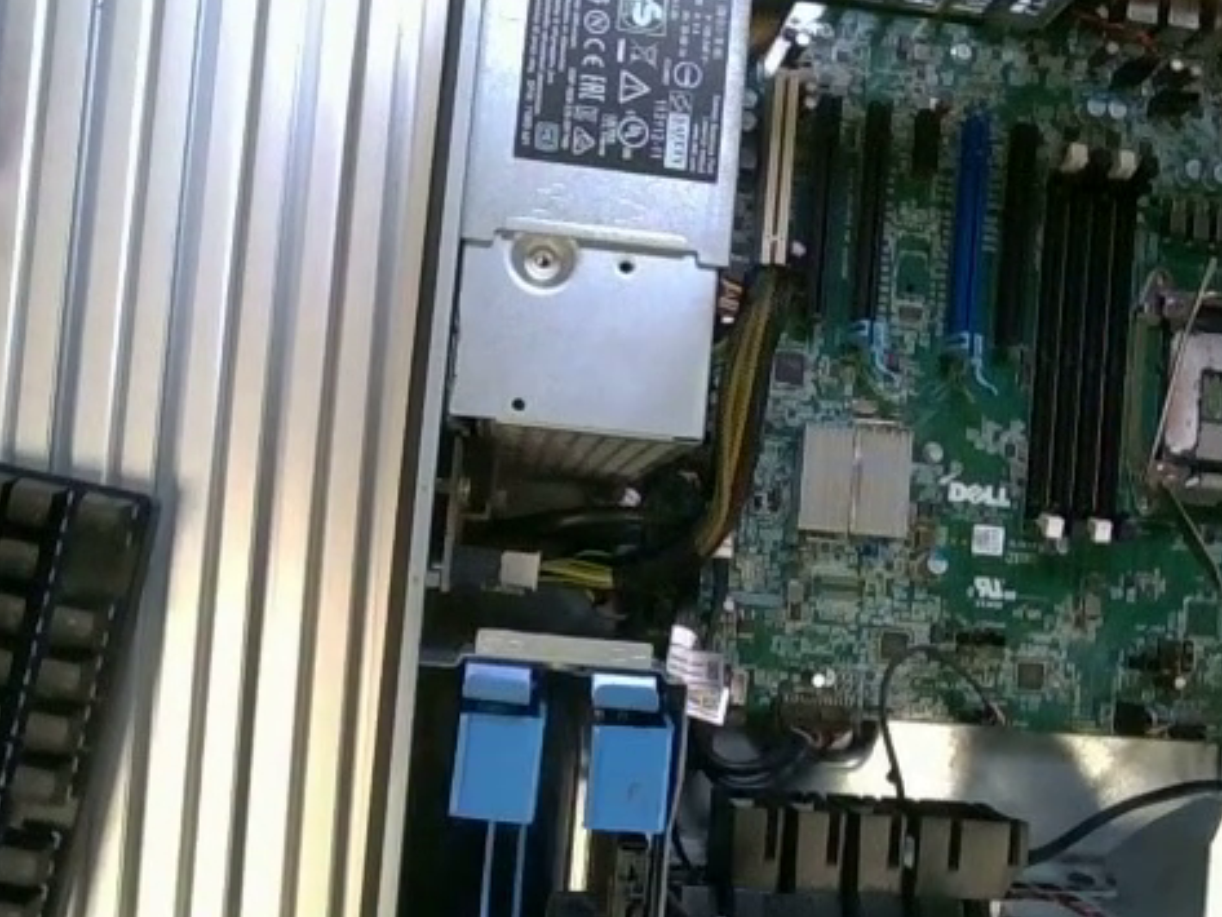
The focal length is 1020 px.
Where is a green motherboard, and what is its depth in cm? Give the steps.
Position in the image: (1210, 616)
Edge pixels: (1058, 729), (1109, 41)
Size in pixels = √((1109 - 1058)² + (729 - 41)²) = 690 px
True size ≈ 27.9 cm
Depth = focal length · true size / size in pixels = 1020 · 27.9 / 690 = 41.2 cm
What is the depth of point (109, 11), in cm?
39.9
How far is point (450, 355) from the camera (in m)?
0.242
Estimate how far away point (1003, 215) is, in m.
0.406
